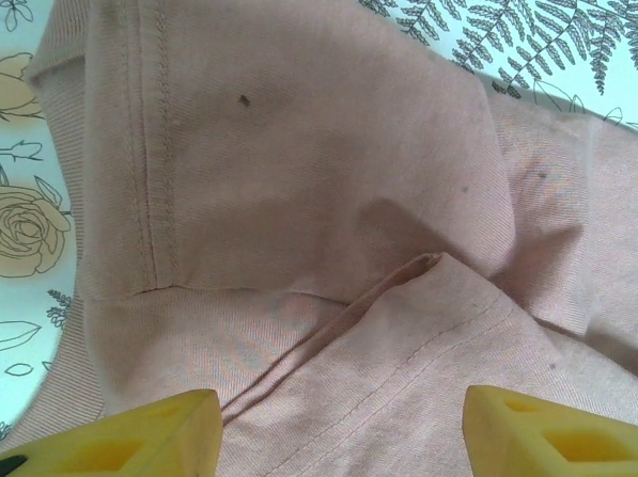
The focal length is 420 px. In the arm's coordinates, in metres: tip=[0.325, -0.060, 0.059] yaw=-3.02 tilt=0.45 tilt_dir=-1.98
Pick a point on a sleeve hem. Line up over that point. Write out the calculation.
Sleeve hem: at (160, 189)
Where the gripper would land: (313, 356)
Offset right in the picture ≈ -0.040 m
Offset up in the picture ≈ 0.051 m
Picture right, in the arm's axes = (cos(yaw), sin(yaw)) = (cos(-3.02), sin(-3.02)) = (-0.993, -0.121)
Picture up, in the arm's axes = (-sin(yaw), cos(yaw)) = (0.121, -0.993)
Move = offset right × picture right + offset up × picture up = -0.040 × (-0.993, -0.121) + 0.051 × (0.121, -0.993) = (0.046, -0.046) m
Goal = tip + move = (0.325, -0.060) + (0.046, -0.046) = (0.371, -0.106) m
Length of the move = √(0.046² + (-0.046)²) = 0.065 m
Lined up before the move (within 0.02 m)? 0.065 ≥ 0.02, so no
